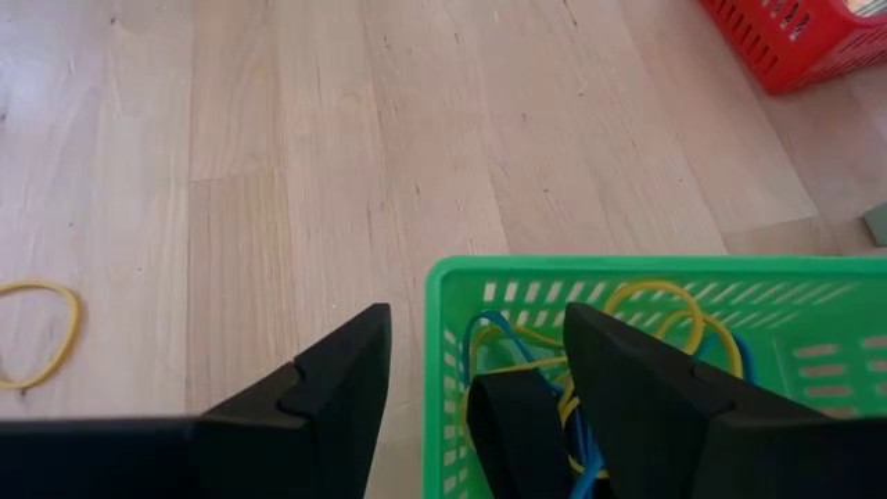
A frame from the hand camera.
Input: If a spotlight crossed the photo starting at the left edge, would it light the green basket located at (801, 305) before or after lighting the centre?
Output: after
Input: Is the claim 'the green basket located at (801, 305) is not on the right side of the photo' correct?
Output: no
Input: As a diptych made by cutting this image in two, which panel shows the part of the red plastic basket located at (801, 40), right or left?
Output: right
